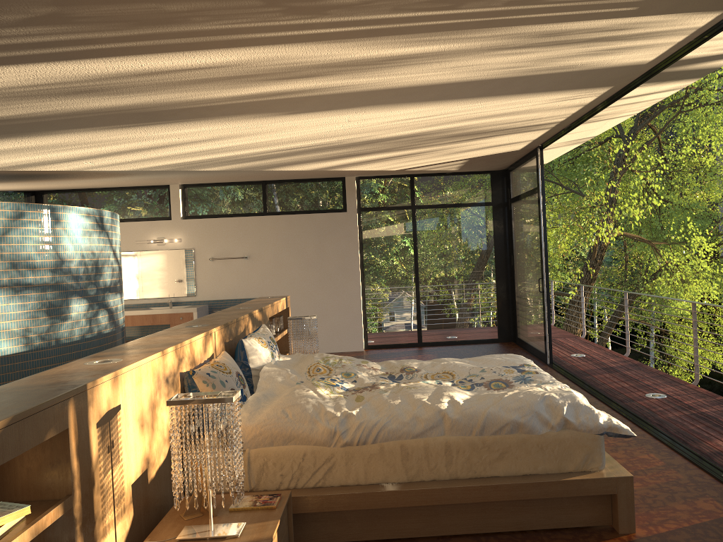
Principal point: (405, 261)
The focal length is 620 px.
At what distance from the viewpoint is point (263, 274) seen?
8791 millimetres

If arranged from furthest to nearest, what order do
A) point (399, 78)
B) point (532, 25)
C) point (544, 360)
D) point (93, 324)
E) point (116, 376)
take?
point (544, 360) → point (93, 324) → point (399, 78) → point (532, 25) → point (116, 376)

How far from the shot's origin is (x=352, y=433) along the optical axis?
2.96 metres

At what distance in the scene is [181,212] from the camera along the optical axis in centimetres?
879

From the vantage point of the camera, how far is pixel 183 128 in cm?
318

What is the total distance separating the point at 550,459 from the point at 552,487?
0.13 meters

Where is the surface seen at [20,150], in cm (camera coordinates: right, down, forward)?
(-183, -53, 296)

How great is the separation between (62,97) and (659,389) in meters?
5.19

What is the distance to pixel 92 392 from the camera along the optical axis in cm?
209

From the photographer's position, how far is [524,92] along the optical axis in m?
4.02

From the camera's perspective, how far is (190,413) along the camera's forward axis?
225 centimetres

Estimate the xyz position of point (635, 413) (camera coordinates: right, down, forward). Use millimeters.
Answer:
(1816, 1194, 4916)

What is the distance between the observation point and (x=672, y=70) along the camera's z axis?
433 centimetres

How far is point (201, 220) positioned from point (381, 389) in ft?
20.3

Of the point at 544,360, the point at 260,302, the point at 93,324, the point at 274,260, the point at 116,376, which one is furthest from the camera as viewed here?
the point at 274,260

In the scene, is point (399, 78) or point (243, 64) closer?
point (243, 64)

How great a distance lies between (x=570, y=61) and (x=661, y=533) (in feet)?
8.00

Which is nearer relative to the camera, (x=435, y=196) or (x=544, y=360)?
(x=544, y=360)

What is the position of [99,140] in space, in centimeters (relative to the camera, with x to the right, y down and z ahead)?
(-150, -60, 308)

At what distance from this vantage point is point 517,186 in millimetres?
8246

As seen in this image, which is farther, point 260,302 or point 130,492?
point 260,302

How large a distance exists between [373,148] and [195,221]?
467 cm

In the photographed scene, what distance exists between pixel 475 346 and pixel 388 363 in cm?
468
